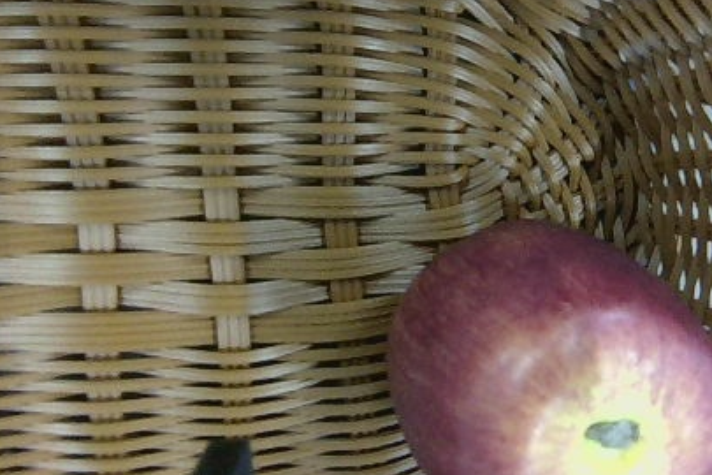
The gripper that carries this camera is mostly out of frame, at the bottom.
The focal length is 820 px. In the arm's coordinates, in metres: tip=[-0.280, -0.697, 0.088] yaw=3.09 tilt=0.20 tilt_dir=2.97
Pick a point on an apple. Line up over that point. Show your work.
Apple: pixel (563, 391)
Where the gripper would land: (485, 433)
Error right in the picture: about 0.016 m
Error up in the picture: about 0.010 m
Picture right, in the arm's axes = (cos(yaw), sin(yaw)) = (cos(3.09), sin(3.09)) = (-0.999, 0.052)
Picture up, in the arm's axes = (-sin(yaw), cos(yaw)) = (-0.052, -0.999)
Move = error right * picture right + error up * picture up = 0.016 * (-0.999, 0.052) + 0.010 * (-0.052, -0.999) = (-0.017, -0.009) m
Target = tip + move = (-0.280, -0.697) + (-0.017, -0.009) = (-0.297, -0.706) m
Distance to move = sqrt((-0.017)^2 + (-0.009)^2) = 0.019 m
Lined up to begin with (within 0.02 m)? 0.019 < 0.02, so yes
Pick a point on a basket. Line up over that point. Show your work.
Basket: pixel (247, 18)
Where the gripper would land: (485, 433)
Error right in the picture: about -0.046 m
Error up in the picture: about 0.088 m
Picture right, in the arm's axes = (cos(yaw), sin(yaw)) = (cos(3.09), sin(3.09)) = (-0.999, 0.052)
Picture up, in the arm's axes = (-sin(yaw), cos(yaw)) = (-0.052, -0.999)
Move = error right * picture right + error up * picture up = -0.046 * (-0.999, 0.052) + 0.088 * (-0.052, -0.999) = (0.041, -0.090) m
Target = tip + move = (-0.280, -0.697) + (0.041, -0.090) = (-0.239, -0.787) m
Distance to move = sqrt(0.041^2 + (-0.090)^2) = 0.099 m
Lined up to begin with (within 0.02 m)? 0.099 >= 0.02, so no
